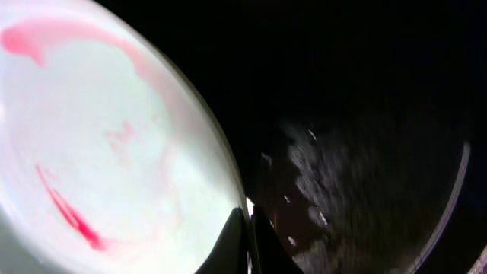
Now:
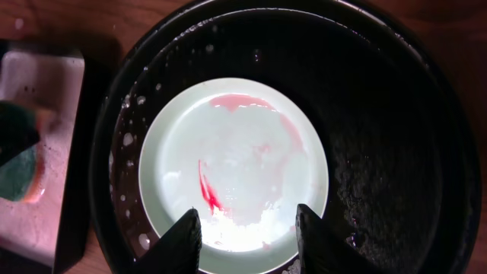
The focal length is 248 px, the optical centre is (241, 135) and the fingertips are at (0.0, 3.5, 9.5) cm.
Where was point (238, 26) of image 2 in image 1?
out of view
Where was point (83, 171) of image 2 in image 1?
out of view
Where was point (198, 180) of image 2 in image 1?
[51, 199]
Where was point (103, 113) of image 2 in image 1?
out of view
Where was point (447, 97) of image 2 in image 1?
out of view
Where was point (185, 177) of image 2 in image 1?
[26, 197]
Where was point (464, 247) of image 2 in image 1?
out of view
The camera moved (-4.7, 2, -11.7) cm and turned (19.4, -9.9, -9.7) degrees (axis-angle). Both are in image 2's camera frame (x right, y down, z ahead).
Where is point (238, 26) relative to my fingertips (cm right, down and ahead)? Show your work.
In image 1: out of view, so can't triangulate
Depth ≈ 25.1 cm
Right of the camera ≈ -0.3 cm
Down from the camera ≈ -11.2 cm
From the fingertips = (right, down, depth) − fingertips = (-0.3, -11.2, 25.1) − (0.0, 3.5, 9.5) = (-0.3, -14.7, 15.6) cm
Between the fingers? no
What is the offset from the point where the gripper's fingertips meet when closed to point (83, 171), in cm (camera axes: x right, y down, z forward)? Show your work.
In image 1: out of view, so can't triangulate
Depth ≈ 28.3 cm
Right of the camera ≈ -18.2 cm
Down from the camera ≈ 4.1 cm
From the fingertips = (right, down, depth) − fingertips = (-18.2, 4.1, 28.3) − (0.0, 3.5, 9.5) = (-18.2, 0.6, 18.8) cm
Between the fingers? no
